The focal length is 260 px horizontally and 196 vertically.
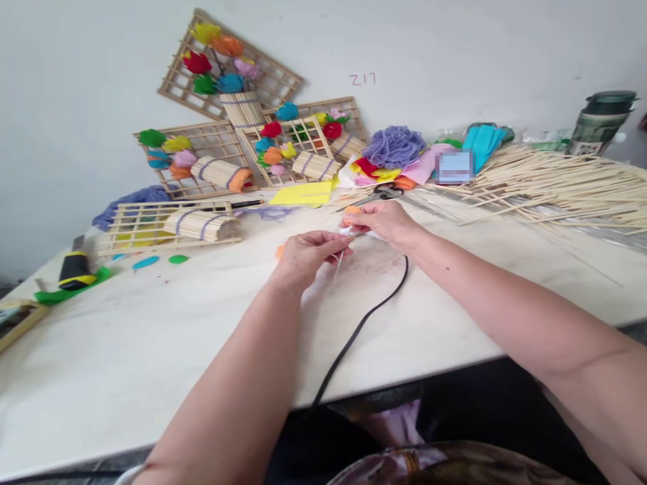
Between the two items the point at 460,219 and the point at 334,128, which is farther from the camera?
the point at 334,128

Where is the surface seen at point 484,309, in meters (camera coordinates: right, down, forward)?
(0.154, 0.085, 0.234)

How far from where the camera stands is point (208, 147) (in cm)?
67.8

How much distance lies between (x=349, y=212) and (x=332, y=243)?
0.197ft

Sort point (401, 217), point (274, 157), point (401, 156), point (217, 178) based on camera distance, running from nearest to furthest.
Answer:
point (401, 217), point (401, 156), point (274, 157), point (217, 178)

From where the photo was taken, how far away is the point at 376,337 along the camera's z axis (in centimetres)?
29.4

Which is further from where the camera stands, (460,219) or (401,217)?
(460,219)

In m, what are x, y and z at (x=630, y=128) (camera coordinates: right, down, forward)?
(1.020, -0.504, 0.653)

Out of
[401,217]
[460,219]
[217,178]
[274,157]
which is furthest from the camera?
[217,178]

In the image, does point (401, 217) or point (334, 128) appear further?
point (334, 128)

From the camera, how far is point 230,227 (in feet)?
1.819

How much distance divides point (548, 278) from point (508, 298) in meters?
0.131

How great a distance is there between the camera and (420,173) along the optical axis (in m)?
0.544

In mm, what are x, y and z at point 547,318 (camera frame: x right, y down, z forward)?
(184, 84, 193)

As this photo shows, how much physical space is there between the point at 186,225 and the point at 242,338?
1.048 ft

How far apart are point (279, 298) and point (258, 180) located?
0.521 meters

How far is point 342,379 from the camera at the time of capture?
0.889 feet

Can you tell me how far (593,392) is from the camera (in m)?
0.168

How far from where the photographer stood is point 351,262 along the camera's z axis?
1.327ft

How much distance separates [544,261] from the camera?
30.5 cm

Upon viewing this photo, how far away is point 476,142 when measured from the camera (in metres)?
0.559

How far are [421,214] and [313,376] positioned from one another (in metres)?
0.354

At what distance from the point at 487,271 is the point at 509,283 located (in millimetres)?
23
